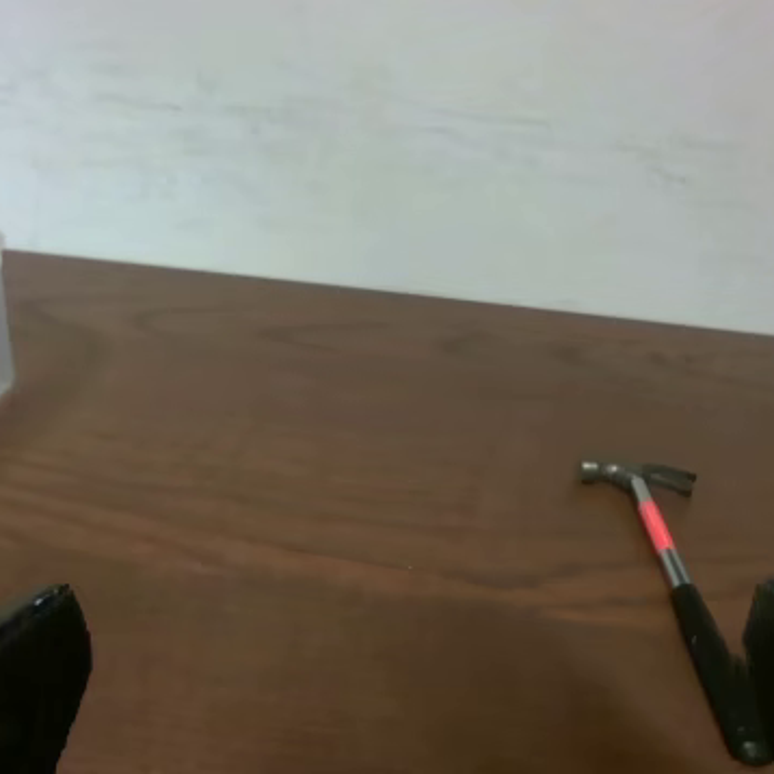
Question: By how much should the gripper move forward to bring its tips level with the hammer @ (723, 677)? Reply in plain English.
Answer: In the gripper's forward direction, the gap from the tips to the hammer @ (723, 677) measures 14.0 cm.

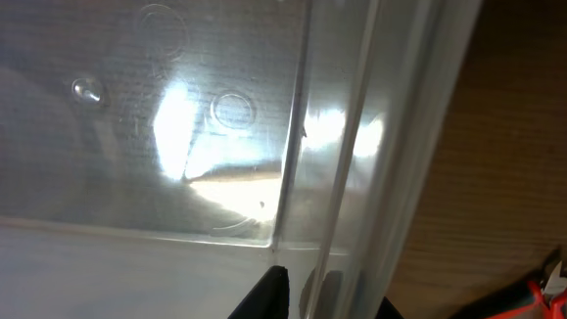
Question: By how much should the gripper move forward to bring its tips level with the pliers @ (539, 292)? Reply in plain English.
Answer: In the gripper's forward direction, the gap from the tips to the pliers @ (539, 292) measures 7.3 cm.

